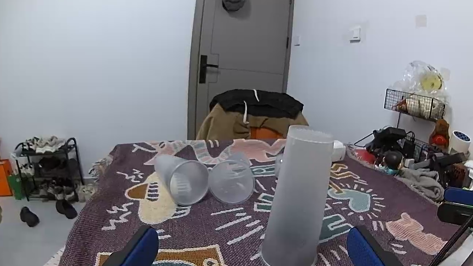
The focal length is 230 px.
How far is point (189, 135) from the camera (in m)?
1.875
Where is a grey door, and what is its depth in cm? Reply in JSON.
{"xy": [246, 52], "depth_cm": 178.5}
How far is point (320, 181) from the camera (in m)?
0.243
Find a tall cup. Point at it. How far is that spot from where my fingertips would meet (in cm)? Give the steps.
Where the fingertips would meet: at (250, 219), depth ≈ 13.1 cm
Tall cup: at (297, 207), depth ≈ 25.0 cm
Ahead = object depth − fingertip depth = 25.0 − 13.1 = 11.9 cm
Right of the fingertips ≈ 5.3 cm
Down from the fingertips ≈ 1.8 cm
Distance = √(ahead² + right² + down²) = √(11.9² + 5.3² + 1.8²) = 13.2 cm
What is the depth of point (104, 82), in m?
1.452
